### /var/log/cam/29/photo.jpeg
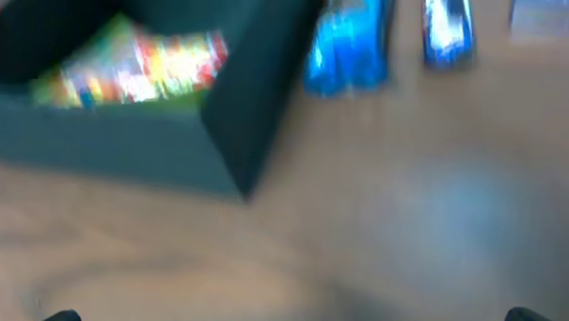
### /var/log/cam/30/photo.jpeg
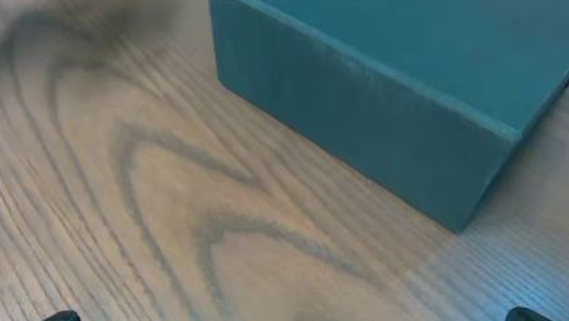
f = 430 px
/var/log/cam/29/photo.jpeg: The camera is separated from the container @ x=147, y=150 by 234mm.
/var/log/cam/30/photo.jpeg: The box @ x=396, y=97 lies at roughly 216mm from the camera.
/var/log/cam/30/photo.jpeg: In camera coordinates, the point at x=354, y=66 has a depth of 225mm.
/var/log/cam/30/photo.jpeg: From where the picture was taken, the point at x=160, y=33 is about 379mm away.
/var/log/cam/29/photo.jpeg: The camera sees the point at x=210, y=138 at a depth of 207mm.
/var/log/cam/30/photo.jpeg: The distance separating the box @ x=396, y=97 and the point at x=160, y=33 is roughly 244mm.
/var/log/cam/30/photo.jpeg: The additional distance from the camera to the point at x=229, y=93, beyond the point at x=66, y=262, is 95mm.
